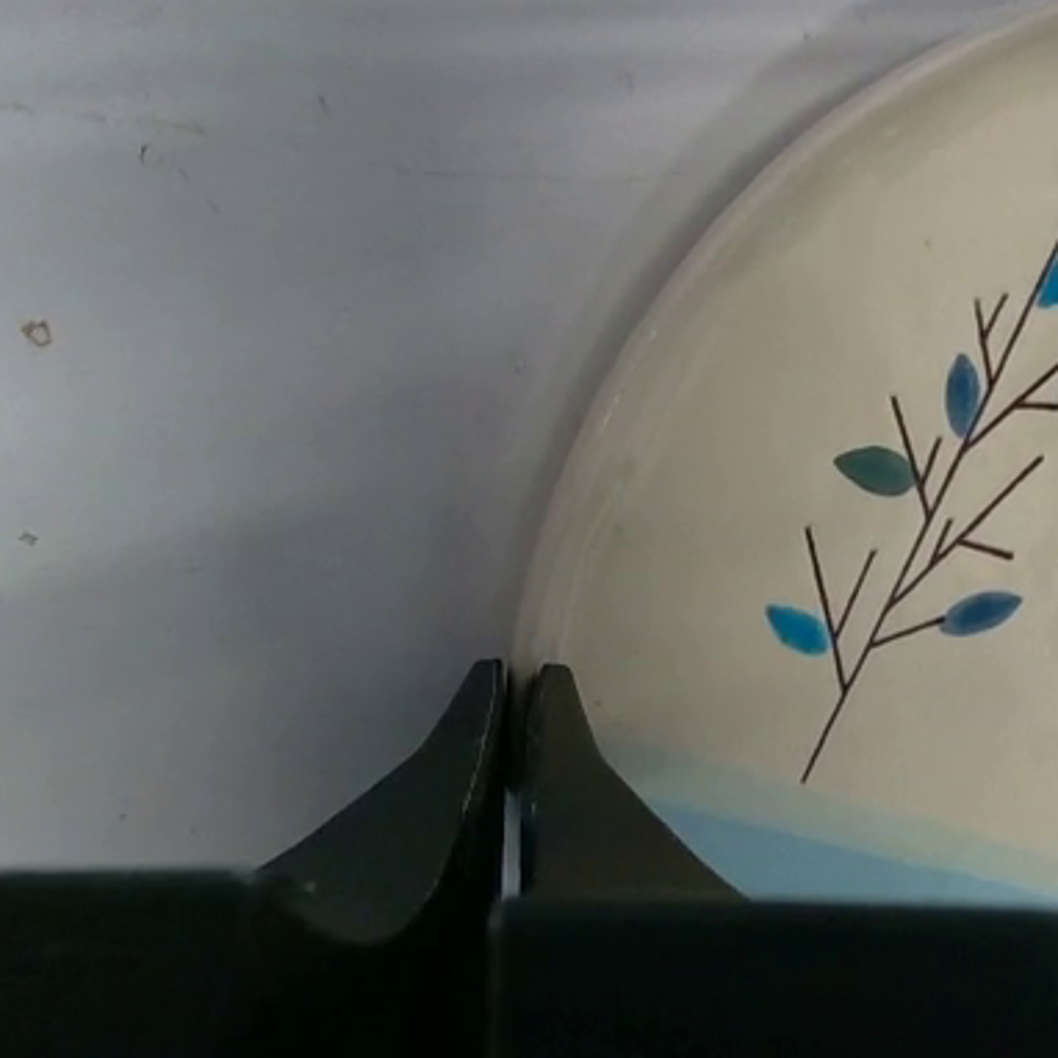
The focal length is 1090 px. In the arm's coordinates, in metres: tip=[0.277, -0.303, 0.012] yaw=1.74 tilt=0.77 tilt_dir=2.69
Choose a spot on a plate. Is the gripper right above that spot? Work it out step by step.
Plate: pixel (998, 555)
Where the gripper would land: (502, 668)
Gap right in the picture ≈ 0.081 m
Gap up in the picture ≈ 0.010 m
Picture right, in the arm's axes = (cos(yaw), sin(yaw)) = (cos(1.74), sin(1.74)) = (-0.168, 0.986)
Picture up, in the arm's axes = (-sin(yaw), cos(yaw)) = (-0.986, -0.168)
Move = gap right × picture right + gap up × picture up = 0.081 × (-0.168, 0.986) + 0.010 × (-0.986, -0.168) = (-0.023, 0.078) m
Goal = tip + move = (0.277, -0.303) + (-0.023, 0.078) = (0.254, -0.225) m
Distance to move = √((-0.023)² + 0.078²) = 0.081 m
Lined up (within 0.02 m)? 0.081 ≥ 0.02, so no
